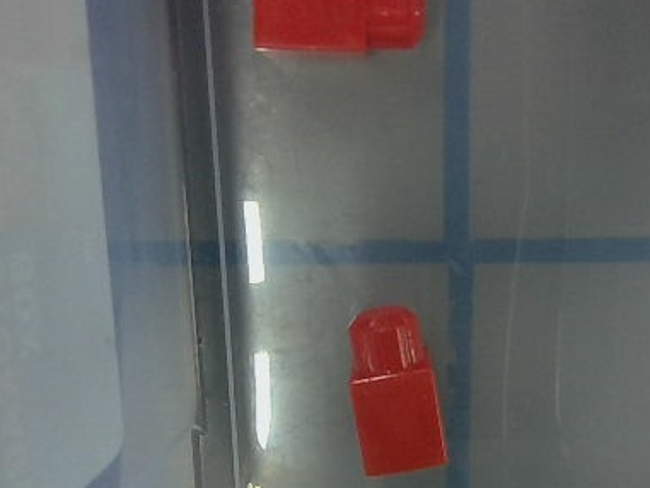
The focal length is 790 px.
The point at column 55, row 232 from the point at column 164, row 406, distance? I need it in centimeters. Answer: 12 cm
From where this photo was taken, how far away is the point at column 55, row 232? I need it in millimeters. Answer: 217 mm
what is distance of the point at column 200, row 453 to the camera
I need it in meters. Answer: 0.33 m
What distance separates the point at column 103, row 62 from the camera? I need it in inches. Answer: 10 in
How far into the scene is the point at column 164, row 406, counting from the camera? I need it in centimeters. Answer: 32 cm
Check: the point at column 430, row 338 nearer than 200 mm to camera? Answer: nope
